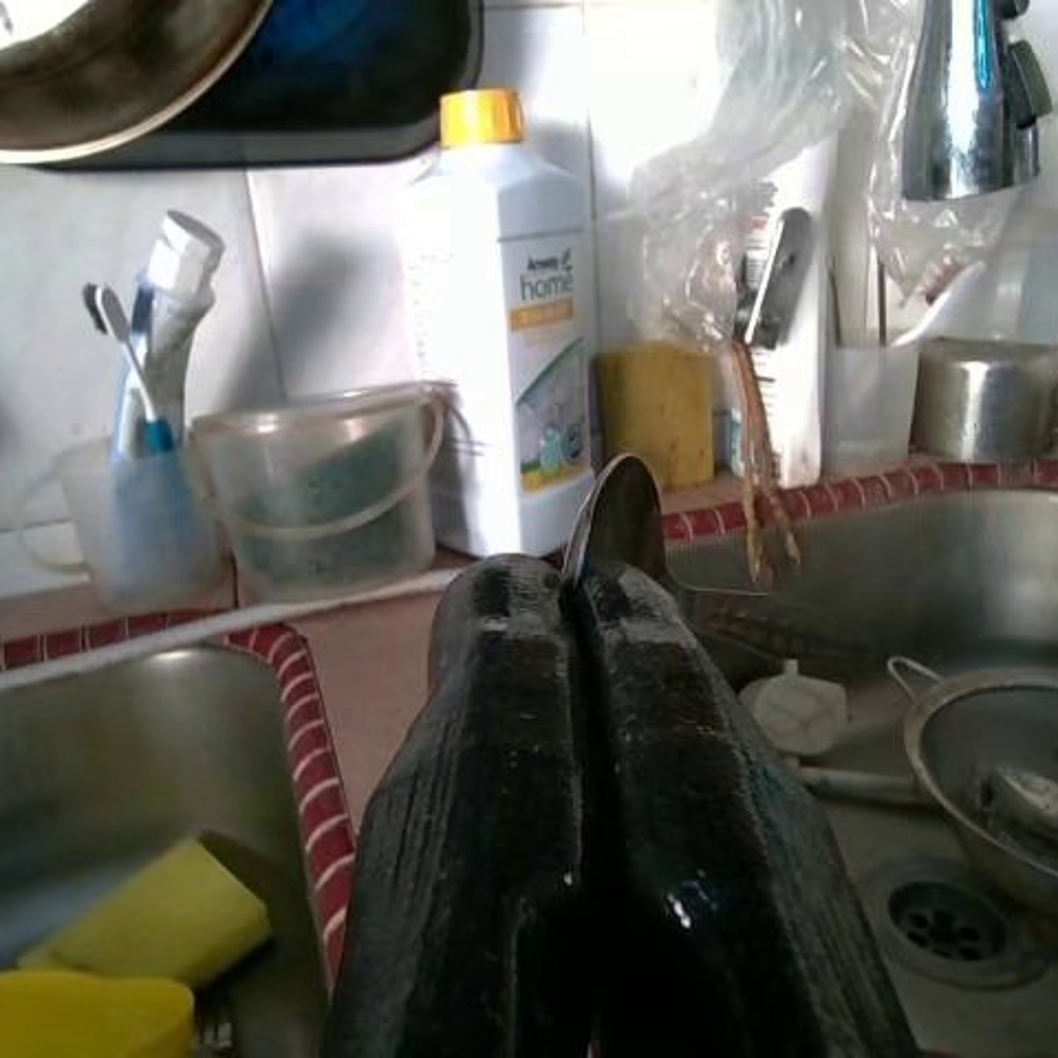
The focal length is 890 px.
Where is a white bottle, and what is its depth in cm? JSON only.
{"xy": [497, 241], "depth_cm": 40.4}
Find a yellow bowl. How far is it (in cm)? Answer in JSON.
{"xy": [27, 1012], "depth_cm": 33.7}
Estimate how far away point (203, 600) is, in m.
0.448
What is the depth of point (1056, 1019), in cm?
37.4
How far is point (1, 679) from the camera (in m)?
0.404
